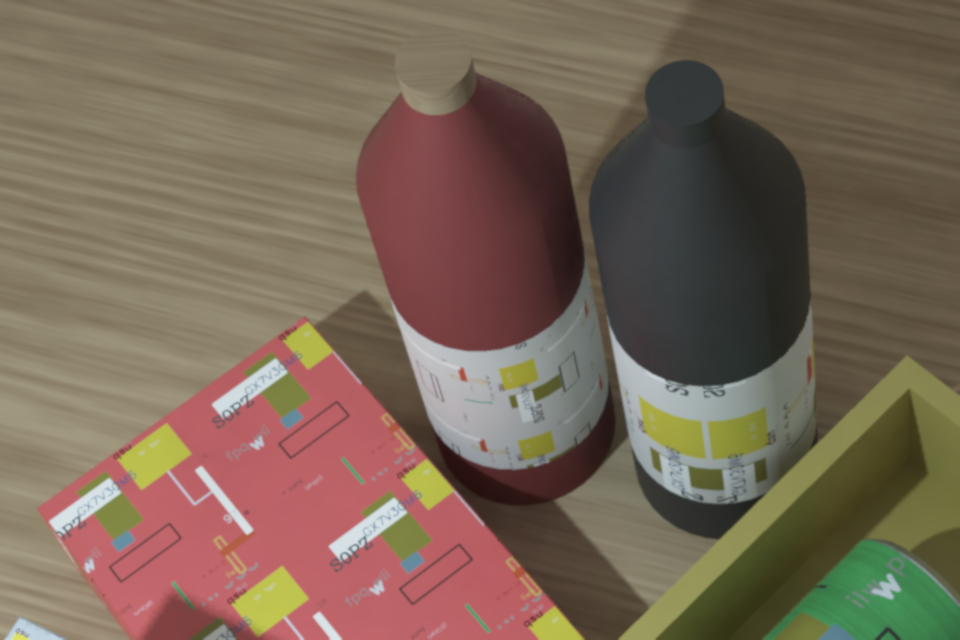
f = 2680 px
Range to point (958, 127)?
roughly 1.36 meters

Checking: how far is the bottle @ (488, 276) from my camera right now?
roughly 1.10 meters

From where this photo was taken, how far away is point (273, 531)?
roughly 1.23 meters

The bottle @ (488, 276) from point (510, 135), distance?
roughly 0.06 meters

Find the depth of point (157, 478).
roughly 1.25 meters

For this image, is point (138, 566) less than 3 meters away from the camera?
yes

How far does the camera sit from point (542, 608)?
roughly 1.20 meters

